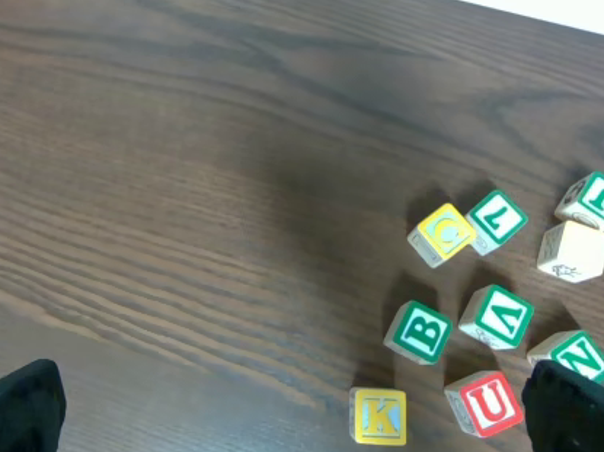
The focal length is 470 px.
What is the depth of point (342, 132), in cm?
36.8
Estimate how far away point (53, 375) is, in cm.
9.3
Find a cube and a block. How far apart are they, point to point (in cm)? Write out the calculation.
Cube: at (488, 412), depth ≈ 27.8 cm
Block: at (575, 244), depth ≈ 30.8 cm
Gap across the image ≈ 12.0 cm
Depth gap = 30.8 − 27.8 = 3.0 cm
Total distance = √(gap across the image² + depth gap²) = √(12.0² + 3.0²) = 12.4 cm
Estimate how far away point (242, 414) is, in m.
0.31
